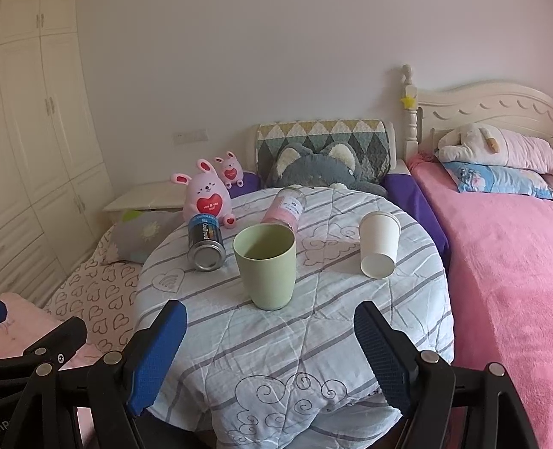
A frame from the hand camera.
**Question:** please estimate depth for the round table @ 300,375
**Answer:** It's about 255mm away.

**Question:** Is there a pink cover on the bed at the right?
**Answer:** Yes, the bed at the right has a pink cover.

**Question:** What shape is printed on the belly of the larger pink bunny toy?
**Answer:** A red heart

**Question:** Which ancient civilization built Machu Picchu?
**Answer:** The Inca

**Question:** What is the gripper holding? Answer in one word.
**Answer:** Nothing

